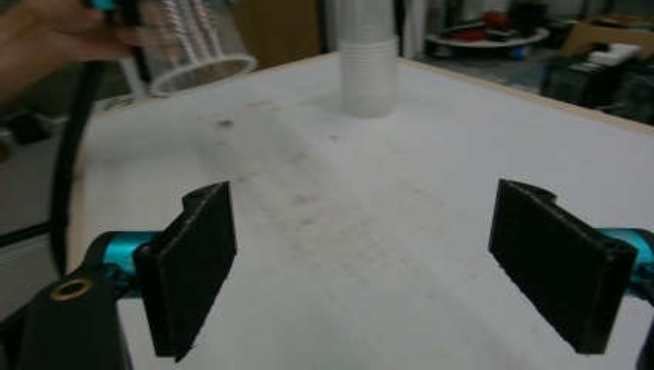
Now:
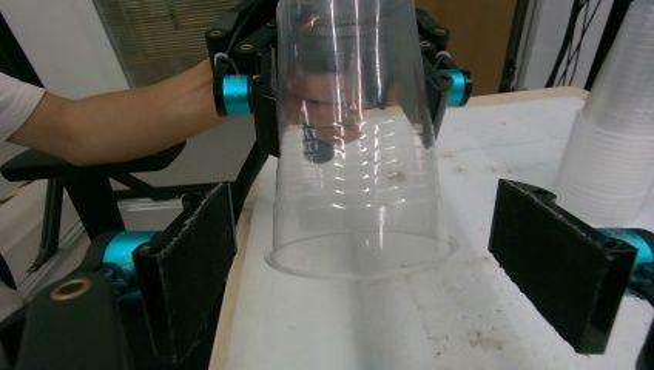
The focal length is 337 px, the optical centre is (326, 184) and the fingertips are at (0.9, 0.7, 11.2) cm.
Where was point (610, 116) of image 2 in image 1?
[355, 35]
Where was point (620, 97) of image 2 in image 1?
[357, 20]
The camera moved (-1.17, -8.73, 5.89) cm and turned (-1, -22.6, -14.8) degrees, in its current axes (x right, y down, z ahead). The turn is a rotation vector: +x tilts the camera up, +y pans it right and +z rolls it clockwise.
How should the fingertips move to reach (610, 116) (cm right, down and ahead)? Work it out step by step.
In image 1: (355, 35)
Lens distortion: small
Corrected for the turn = (355, 35) rotated by (1, 22.6, 14.8) degrees = (548, 38)
Disparity in y = 38 - 116 = -78 px
Pixels from centre = 38 - 184 = -146 px
Depth = (focal length * move down - pixels from centre * move ahead) / disparity = (337 * (-8.73) - (-146) * 5.89) / (-78) = (-2942.01 - (-859.94)) / (-78) = -2082.07 / (-78) = 26.7 cm
Right of the camera ≈ 22.8 cm
Down from the camera ≈ -5.5 cm
Offset = (right, down, depth) - fingertips = (22.8, -5.5, 26.7) - (0.9, 0.7, 11.2) = (21.9, -6.2, 15.5) cm
Is that point where the fingertips would close? no
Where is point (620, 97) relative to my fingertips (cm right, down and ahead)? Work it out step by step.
In image 1: (357, 20)
Lens distortion: small
Corrected for the turn = (357, 20) rotated by (1, 22.6, 14.8) degrees = (556, 21)
Disparity in y = 21 - 97 = -76 px
Pixels from centre = 21 - 184 = -163 px
Depth = (focal length * move down - pixels from centre * move ahead) / disparity = (337 * (-8.73) - (-163) * 5.89) / (-76) = (-2942.01 - (-960.07)) / (-76) = -1981.94 / (-76) = 26.1 cm
Right of the camera ≈ 23.1 cm
Down from the camera ≈ -6.8 cm
Offset = (right, down, depth) - fingertips = (23.1, -6.8, 26.1) - (0.9, 0.7, 11.2) = (22.2, -7.5, 14.9) cm
Is that point where the fingertips would close? no
